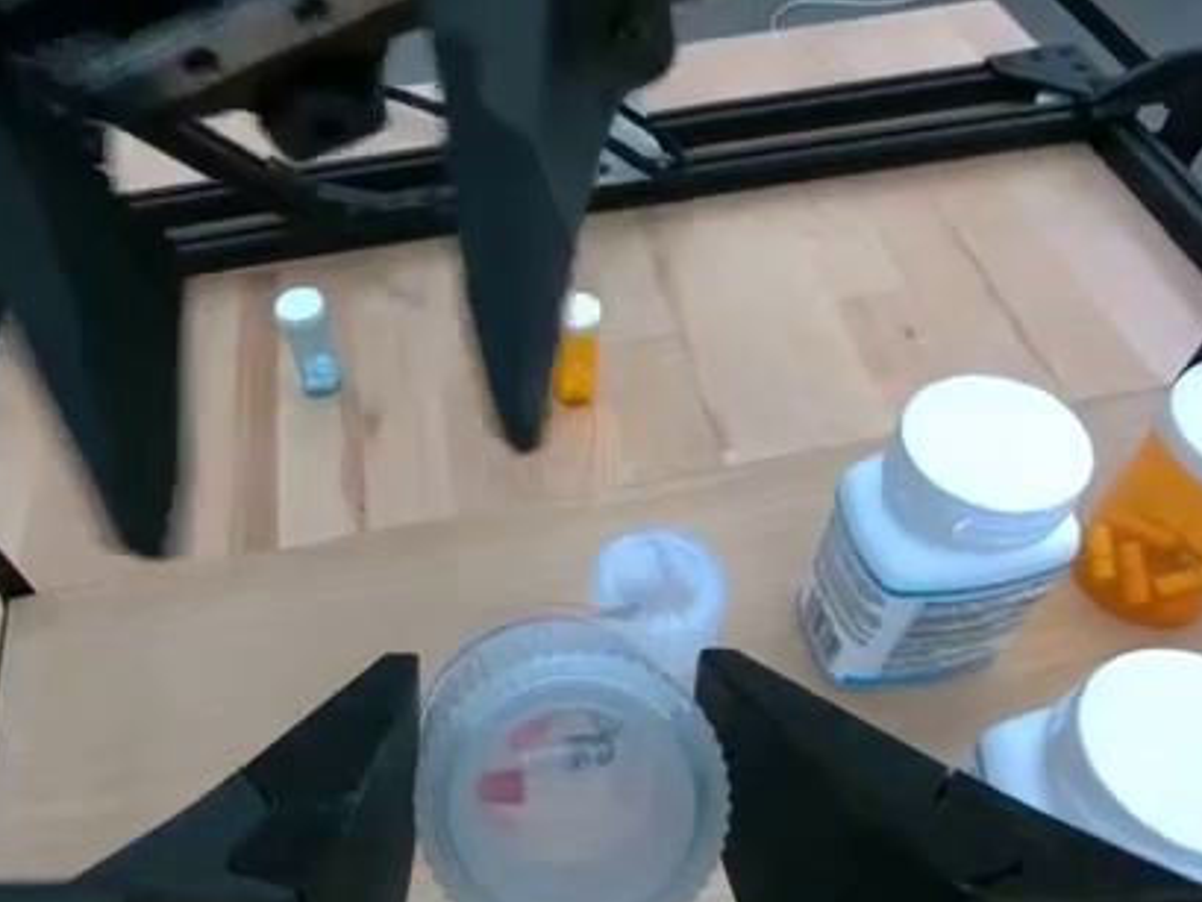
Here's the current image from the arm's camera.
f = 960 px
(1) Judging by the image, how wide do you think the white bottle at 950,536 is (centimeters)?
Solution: Roughly 5.3 cm.
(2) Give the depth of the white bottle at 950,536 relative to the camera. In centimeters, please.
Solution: Roughly 20.5 cm.
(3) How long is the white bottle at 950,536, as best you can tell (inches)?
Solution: Roughly 3.5 in.
